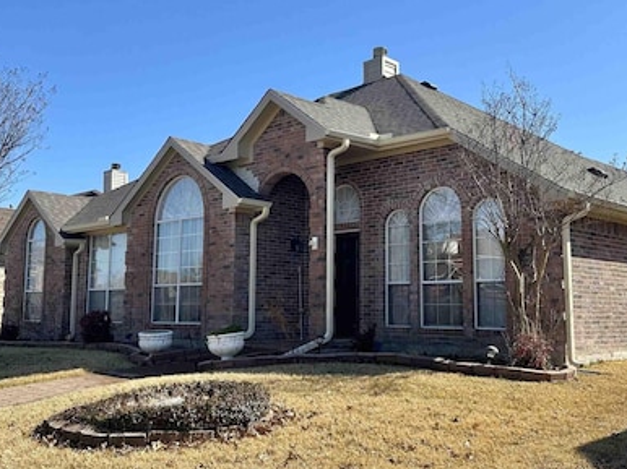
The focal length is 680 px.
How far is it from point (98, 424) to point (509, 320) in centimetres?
732

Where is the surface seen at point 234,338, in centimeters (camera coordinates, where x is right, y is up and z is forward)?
(-154, -203, 1340)

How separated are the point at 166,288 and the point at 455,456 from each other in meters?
11.4

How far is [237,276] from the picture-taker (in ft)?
47.8

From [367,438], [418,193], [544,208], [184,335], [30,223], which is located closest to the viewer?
[367,438]

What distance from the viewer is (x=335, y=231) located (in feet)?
48.5

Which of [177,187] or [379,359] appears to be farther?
[177,187]

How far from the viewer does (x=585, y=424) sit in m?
7.61

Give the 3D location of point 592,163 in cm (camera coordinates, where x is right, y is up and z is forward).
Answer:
(781, 201, 1912)

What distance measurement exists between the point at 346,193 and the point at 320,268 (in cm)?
201

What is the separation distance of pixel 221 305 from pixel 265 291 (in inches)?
39.4

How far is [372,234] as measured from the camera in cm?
1412

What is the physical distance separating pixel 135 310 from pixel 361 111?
7494 mm

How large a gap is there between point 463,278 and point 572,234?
2070 mm

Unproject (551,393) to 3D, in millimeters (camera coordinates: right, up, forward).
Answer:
(3138, -2097, 9031)

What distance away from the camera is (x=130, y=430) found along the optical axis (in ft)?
23.9

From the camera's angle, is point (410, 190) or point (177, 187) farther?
point (177, 187)

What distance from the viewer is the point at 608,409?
330 inches

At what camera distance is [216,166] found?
52.4 feet

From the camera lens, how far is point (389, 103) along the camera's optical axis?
50.9ft

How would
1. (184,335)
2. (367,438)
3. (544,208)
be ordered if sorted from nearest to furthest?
(367,438), (544,208), (184,335)

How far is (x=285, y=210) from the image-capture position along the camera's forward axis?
50.7 ft

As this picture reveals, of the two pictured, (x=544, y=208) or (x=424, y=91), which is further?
(x=424, y=91)
